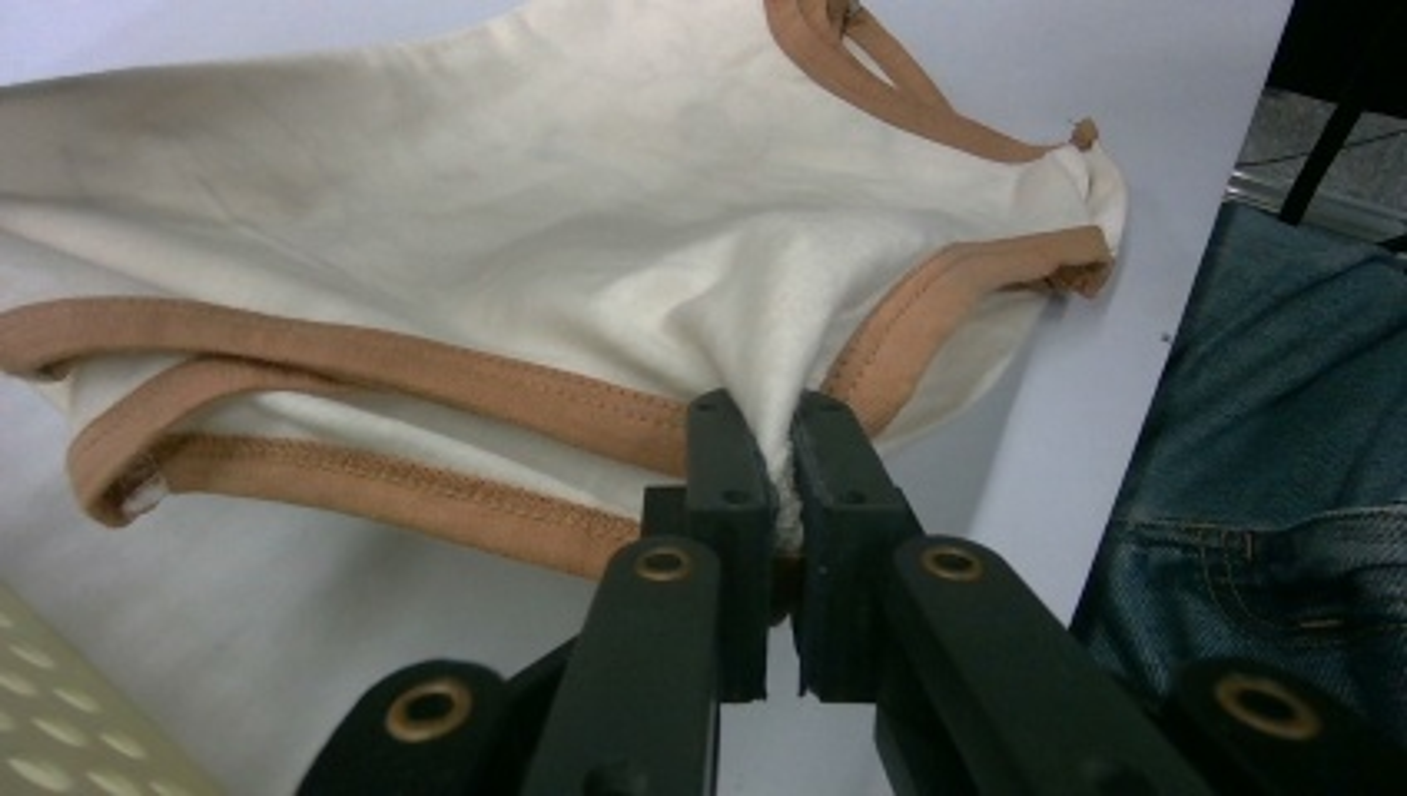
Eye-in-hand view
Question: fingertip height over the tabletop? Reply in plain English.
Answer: I'd estimate 6.5cm.

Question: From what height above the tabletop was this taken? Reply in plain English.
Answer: The camera is at 16.6cm.

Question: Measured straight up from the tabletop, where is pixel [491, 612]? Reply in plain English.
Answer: It's 0.0cm up.

